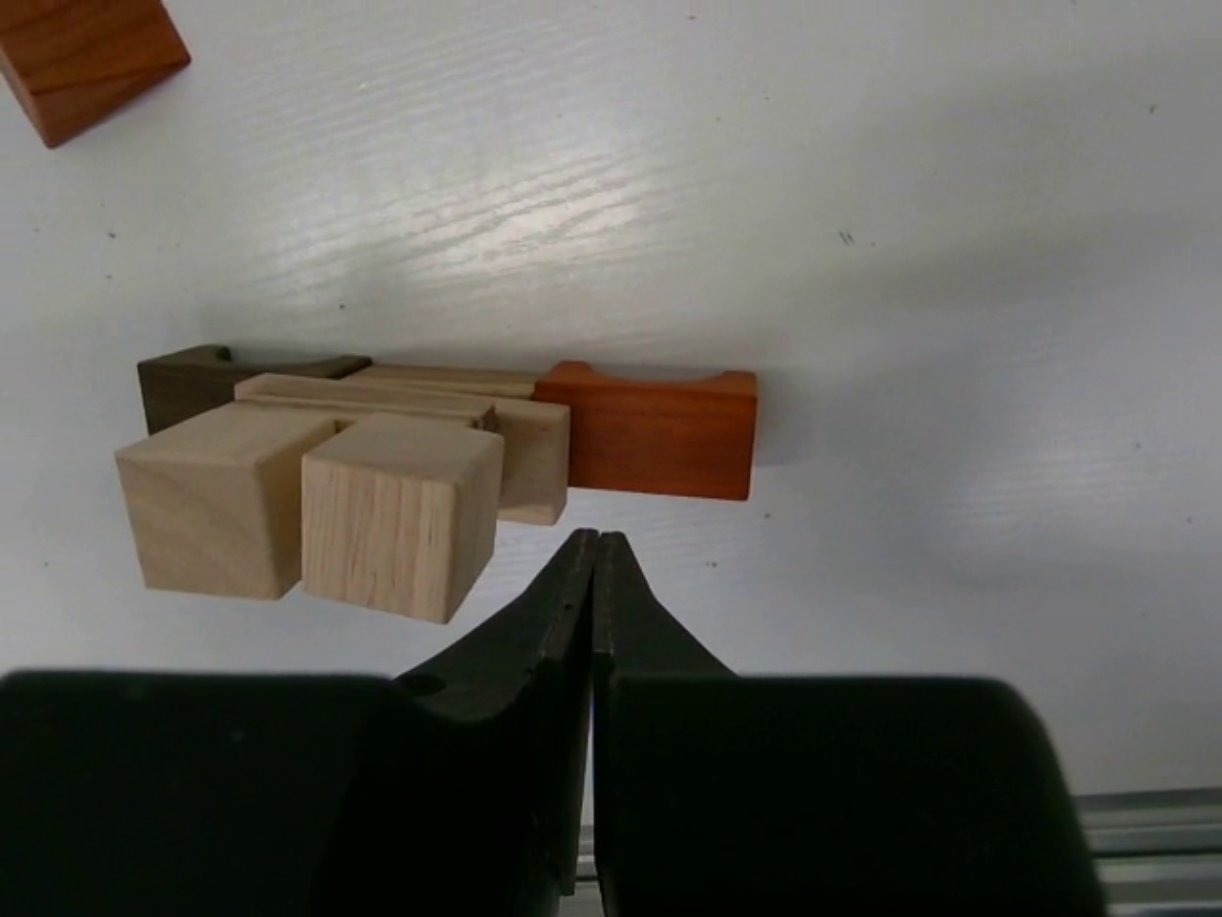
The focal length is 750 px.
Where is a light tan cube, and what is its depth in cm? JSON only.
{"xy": [401, 491], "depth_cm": 13.3}
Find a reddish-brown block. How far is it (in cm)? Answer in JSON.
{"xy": [79, 58], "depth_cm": 20.2}
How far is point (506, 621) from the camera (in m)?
0.10
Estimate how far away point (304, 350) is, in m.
0.24
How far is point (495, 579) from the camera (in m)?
0.26
